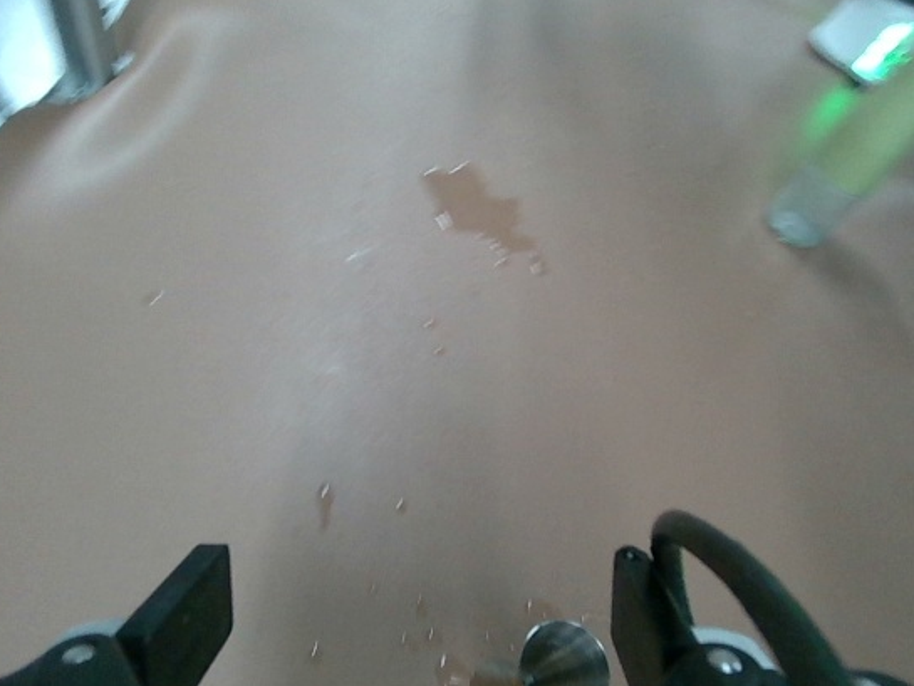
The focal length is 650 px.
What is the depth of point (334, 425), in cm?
49.2
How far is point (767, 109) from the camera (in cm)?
91.3
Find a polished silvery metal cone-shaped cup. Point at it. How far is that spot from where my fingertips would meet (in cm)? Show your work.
Where the fingertips would meet: pixel (422, 581), depth ~ 16.4 cm
Polished silvery metal cone-shaped cup: pixel (564, 668), depth ~ 33.1 cm
Ahead = object depth - fingertip depth = 33.1 - 16.4 = 16.7 cm
Right of the fingertips ~ 6.2 cm
Down from the fingertips ~ 10.8 cm
Distance = sqrt(ahead**2 + right**2 + down**2) = sqrt(16.7**2 + 6.2**2 + 10.8**2) = 20.8 cm
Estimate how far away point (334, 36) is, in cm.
77.3
